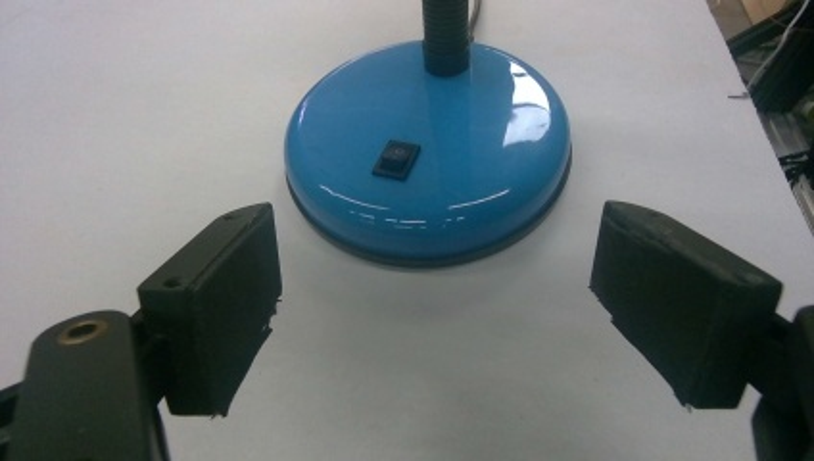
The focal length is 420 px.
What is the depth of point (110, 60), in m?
0.289
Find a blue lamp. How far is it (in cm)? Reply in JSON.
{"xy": [429, 162], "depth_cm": 17.9}
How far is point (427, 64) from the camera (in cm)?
21.4
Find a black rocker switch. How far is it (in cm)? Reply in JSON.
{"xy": [398, 158], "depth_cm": 17.6}
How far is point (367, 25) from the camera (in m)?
0.288
